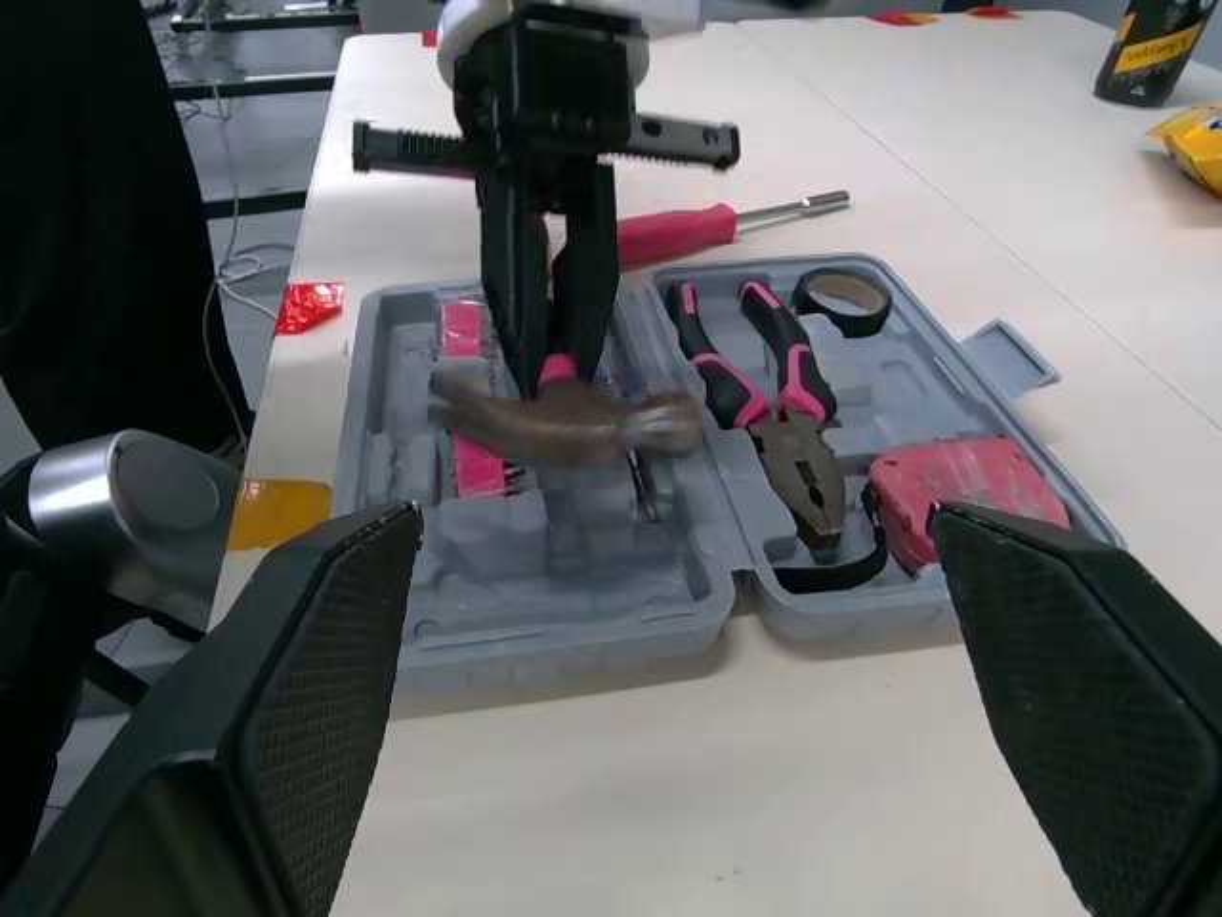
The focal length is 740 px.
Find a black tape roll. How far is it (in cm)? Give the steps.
Pixel: (821, 285)
Endpoints: (800, 279), (884, 319)
Apparent span = sqrt((884 - 800)^2 + (319 - 279)^2) = 93 px
Actual span ≈ 4.3 cm
Distance from the camera = focal length * actual span / apparent span = 740 * 4.3 / 93 = 34.2 cm
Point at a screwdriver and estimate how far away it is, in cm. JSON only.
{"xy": [659, 237], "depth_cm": 39.1}
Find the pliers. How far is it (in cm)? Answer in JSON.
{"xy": [795, 457], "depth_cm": 26.4}
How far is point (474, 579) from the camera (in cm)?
22.9
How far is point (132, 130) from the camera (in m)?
0.765
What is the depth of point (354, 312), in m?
0.359
